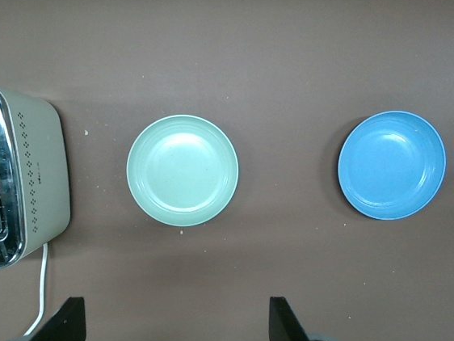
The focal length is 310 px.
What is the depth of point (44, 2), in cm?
53.7
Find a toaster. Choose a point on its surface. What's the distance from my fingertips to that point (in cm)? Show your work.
Where the fingertips would meet: at (178, 303), depth ≈ 16.4 cm
Toaster: at (18, 125), depth ≈ 41.2 cm
Forward = object depth - fingertip depth = 41.2 - 16.4 = 24.8 cm
Right of the fingertips ≈ -22.7 cm
Down from the fingertips ≈ -14.1 cm
Straight-line distance = √(forward² + right² + down²) = √(24.8² + (-22.7)² + (-14.1)²) = 36.5 cm
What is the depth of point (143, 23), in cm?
54.4
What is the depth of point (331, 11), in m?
0.547
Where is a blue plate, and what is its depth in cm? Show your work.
Pixel: (392, 157)
Opposite edges: (392, 111), (392, 219)
Apparent size = 219 - 111 = 108 px
Real size ≈ 19.6 cm
Depth = focal length × real size / apparent size = 310 × 19.6 / 108 = 56.3 cm
